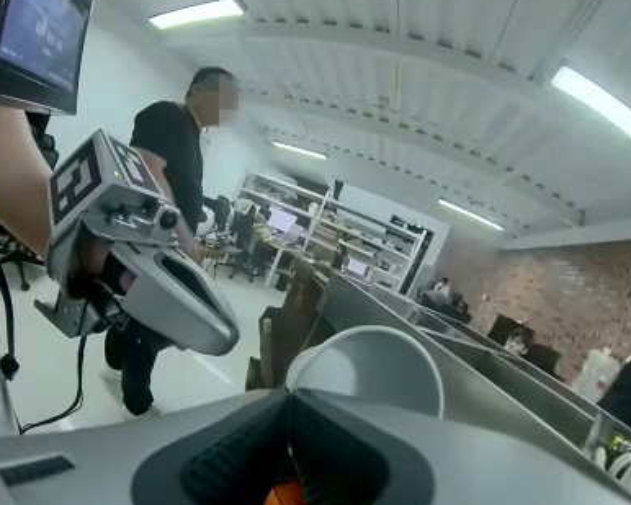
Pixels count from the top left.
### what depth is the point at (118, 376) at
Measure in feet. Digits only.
3.4

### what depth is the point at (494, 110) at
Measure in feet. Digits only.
5.9

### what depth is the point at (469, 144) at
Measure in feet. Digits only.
8.2

